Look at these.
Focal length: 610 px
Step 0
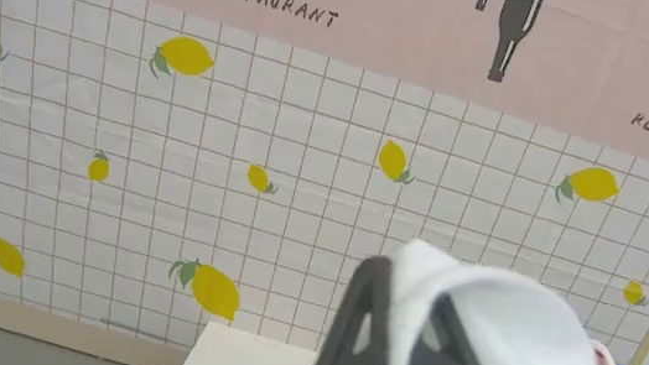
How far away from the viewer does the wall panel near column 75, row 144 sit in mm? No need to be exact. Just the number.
914
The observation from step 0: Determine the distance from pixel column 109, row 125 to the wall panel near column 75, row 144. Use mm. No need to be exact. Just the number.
64
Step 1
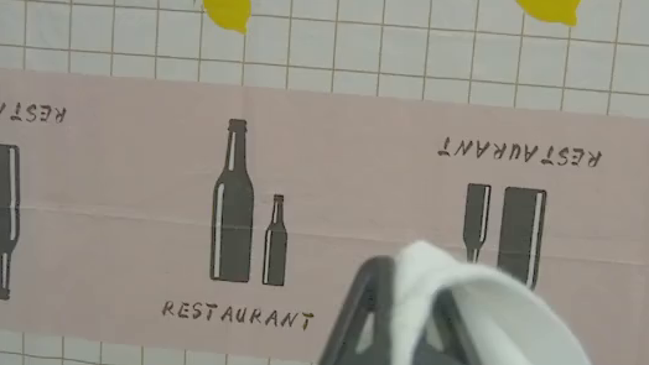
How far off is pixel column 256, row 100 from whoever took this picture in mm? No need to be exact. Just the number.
671
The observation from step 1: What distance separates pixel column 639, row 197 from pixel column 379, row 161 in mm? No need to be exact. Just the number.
283
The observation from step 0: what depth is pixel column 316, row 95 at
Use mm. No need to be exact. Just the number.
838
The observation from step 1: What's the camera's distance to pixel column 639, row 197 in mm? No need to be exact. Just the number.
625
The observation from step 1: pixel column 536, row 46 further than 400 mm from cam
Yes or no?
yes
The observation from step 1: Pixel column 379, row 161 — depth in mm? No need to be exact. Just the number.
658
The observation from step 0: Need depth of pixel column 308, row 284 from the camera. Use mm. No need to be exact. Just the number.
946
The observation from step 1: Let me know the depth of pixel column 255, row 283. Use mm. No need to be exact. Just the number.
677
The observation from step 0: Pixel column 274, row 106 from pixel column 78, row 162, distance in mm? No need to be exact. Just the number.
312
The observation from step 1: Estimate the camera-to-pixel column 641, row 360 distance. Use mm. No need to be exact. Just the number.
624
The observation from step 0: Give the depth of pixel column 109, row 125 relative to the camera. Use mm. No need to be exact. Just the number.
894
